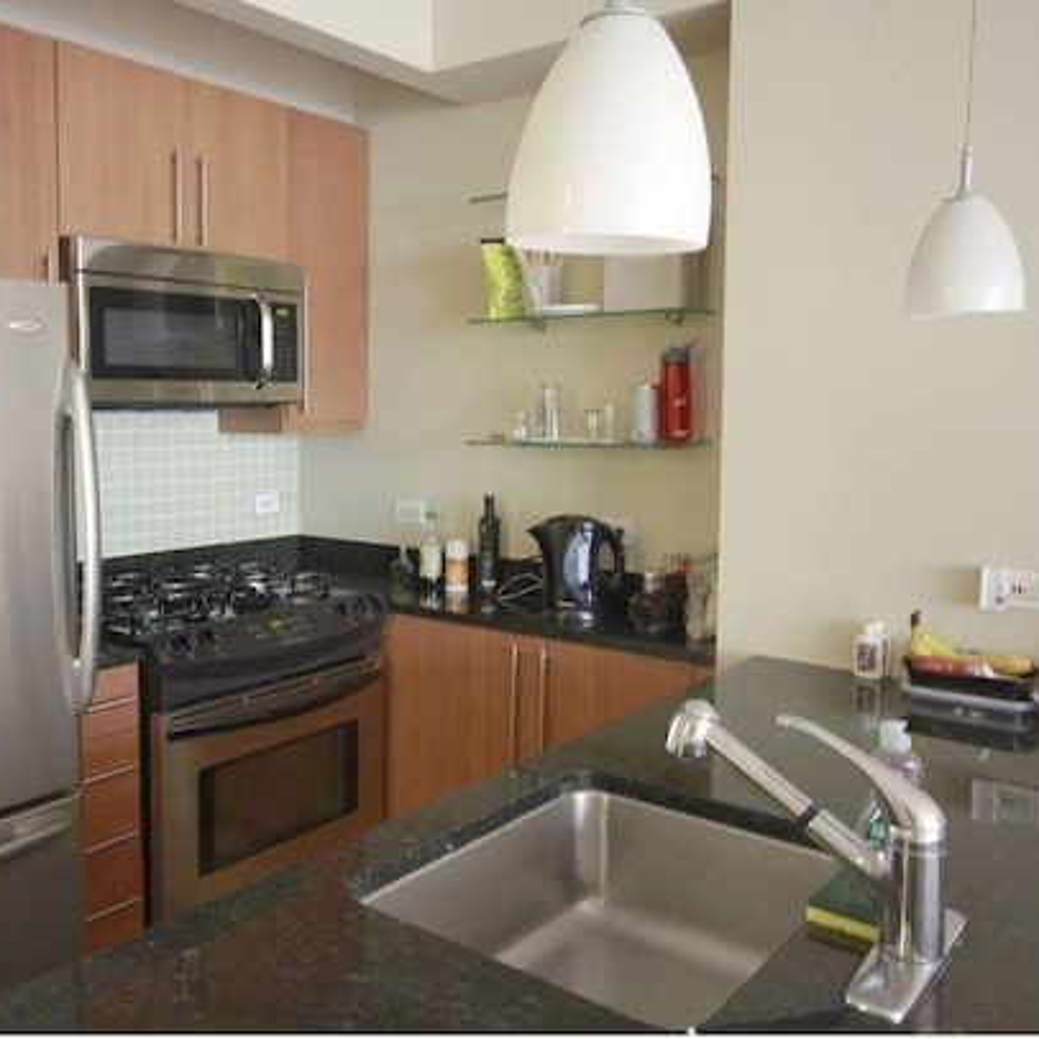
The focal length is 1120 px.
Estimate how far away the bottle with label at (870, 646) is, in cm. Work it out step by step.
Edge pixels: (872, 620), (869, 679)
Physical span ≈ 12.5 cm
Span in pixels = √((872 - 869)² + (679 - 620)²) = 59 px
Depth = focal length · physical span / span in pixels = 1120 · 12.5 / 59 = 237.3 cm
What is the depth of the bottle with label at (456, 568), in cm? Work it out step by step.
Edge pixels: (456, 538), (456, 599)
Physical span ≈ 18.0 cm
Span in pixels = 599 - 538 = 61 px
Depth = focal length · physical span / span in pixels = 1120 · 18.0 / 61 = 330.5 cm
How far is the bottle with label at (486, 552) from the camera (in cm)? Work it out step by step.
Edge pixels: (490, 493), (485, 598)
Physical span ≈ 31.1 cm
Span in pixels = √((490 - 485)² + (598 - 493)²) = 105 px
Depth = focal length · physical span / span in pixels = 1120 · 31.1 / 105 = 331.7 cm
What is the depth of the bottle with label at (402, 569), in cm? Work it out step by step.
Edge pixels: (403, 545), (404, 599)
Physical span ≈ 16.9 cm
Span in pixels = √((404 - 403)² + (599 - 545)²) = 54 px
Depth = focal length · physical span / span in pixels = 1120 · 16.9 / 54 = 350.5 cm
